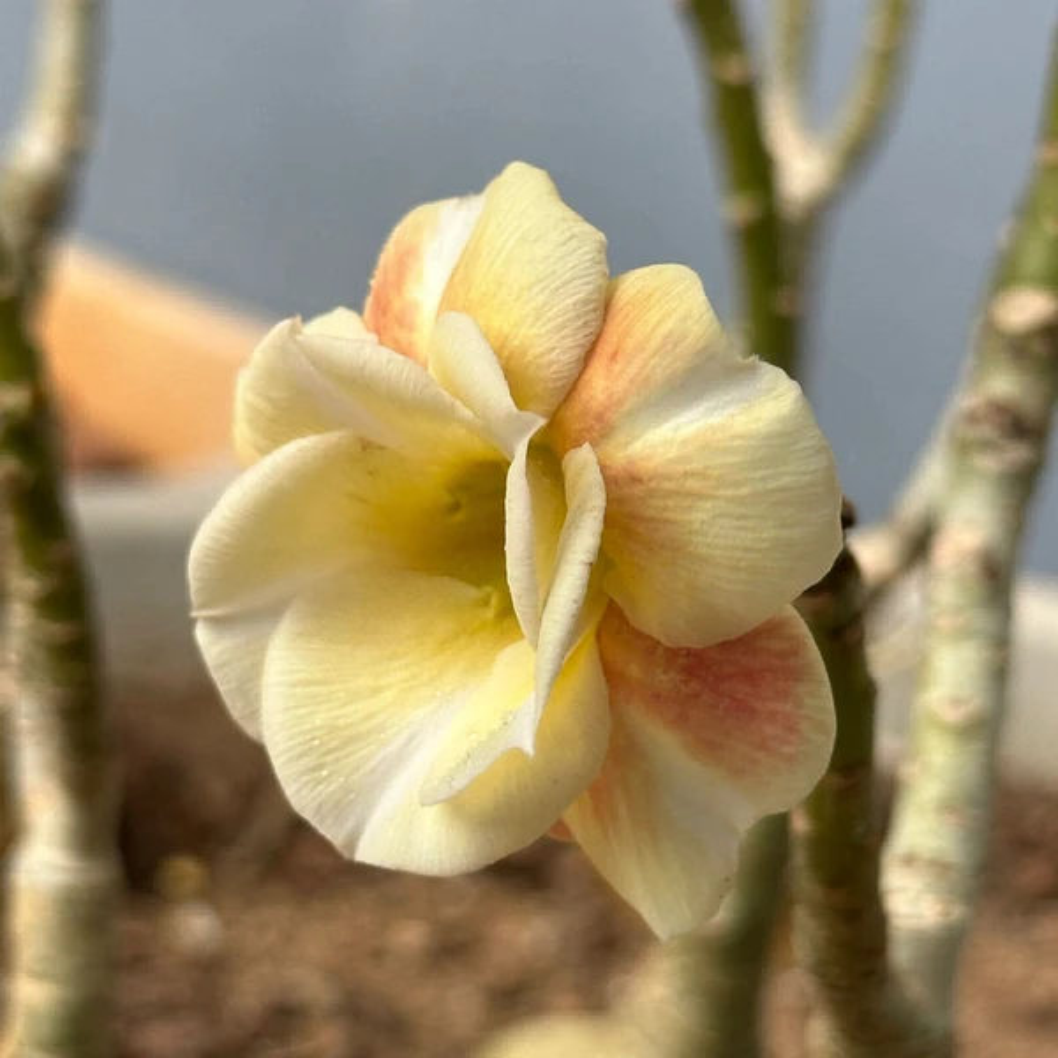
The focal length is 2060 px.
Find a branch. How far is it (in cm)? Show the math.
Position in the image: (850, 857)
Edge pixels: (840, 556), (861, 1053)
Span in the image = sqrt((861 - 840)^2 + (1053 - 556)^2) = 497 px
Actual span: about 5.0 cm
Distance = focal length * actual span / span in the image = 2060 * 5.0 / 497 = 20.7 cm
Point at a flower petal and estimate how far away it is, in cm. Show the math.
Position in the image: (404, 713)
Edge pixels: (270, 649), (570, 797)
Span in the image = sqrt((570 - 270)^2 + (797 - 649)^2) = 335 px
Actual span: about 3.0 cm
Distance = focal length * actual span / span in the image = 2060 * 3.0 / 335 = 18.4 cm
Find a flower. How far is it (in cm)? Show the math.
Position in the image: (524, 561)
Edge pixels: (397, 228), (667, 931)
Span in the image = sqrt((667 - 397)^2 + (931 - 228)^2) = 753 px
Actual span: about 6.7 cm
Distance = focal length * actual span / span in the image = 2060 * 6.7 / 753 = 18.3 cm
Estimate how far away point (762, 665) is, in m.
0.183
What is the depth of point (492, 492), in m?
0.192
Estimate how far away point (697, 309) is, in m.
0.177
